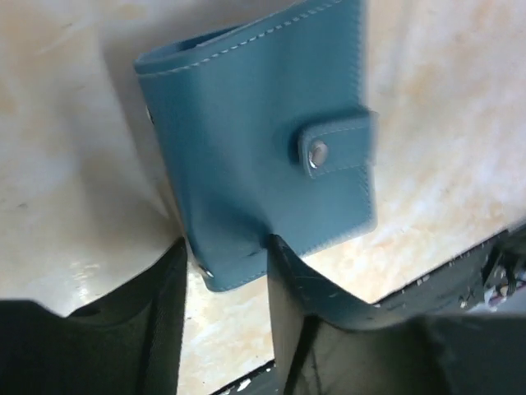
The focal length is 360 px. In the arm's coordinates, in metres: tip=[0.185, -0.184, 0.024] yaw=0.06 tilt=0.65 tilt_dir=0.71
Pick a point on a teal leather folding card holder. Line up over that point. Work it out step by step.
Teal leather folding card holder: pixel (253, 86)
Going straight down, the gripper lands at: (229, 243)
Offset right in the picture ≈ -0.001 m
Offset up in the picture ≈ 0.067 m
Picture right, in the arm's axes = (cos(yaw), sin(yaw)) = (cos(0.06), sin(0.06)) = (0.998, 0.060)
Picture up, in the arm's axes = (-sin(yaw), cos(yaw)) = (-0.060, 0.998)
Move = offset right · picture right + offset up · picture up = -0.001 · (0.998, 0.060) + 0.067 · (-0.060, 0.998) = (-0.005, 0.067) m
New position = tip + move = (0.185, -0.184) + (-0.005, 0.067) = (0.180, -0.117) m
Length of the move = √((-0.005)² + 0.067²) = 0.067 m
Lined up before the move (within 0.02 m)? 0.067 ≥ 0.02, so no
